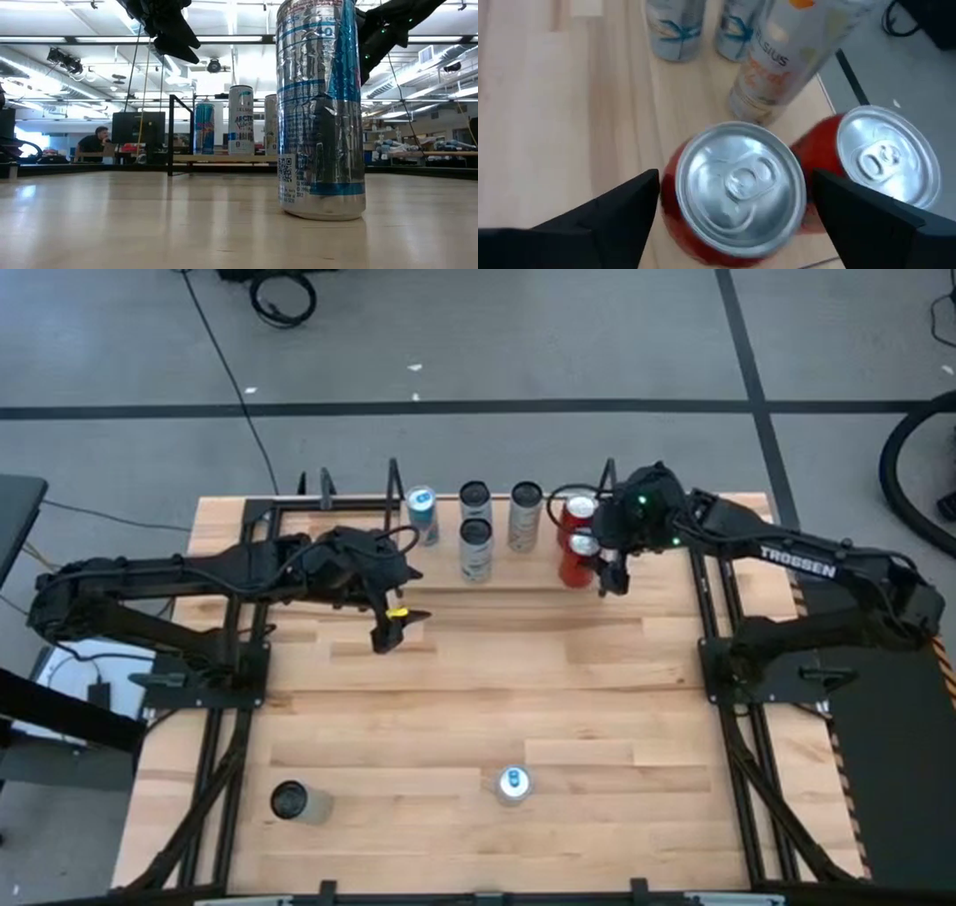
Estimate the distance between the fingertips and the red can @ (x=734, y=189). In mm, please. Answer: approx. 16 mm
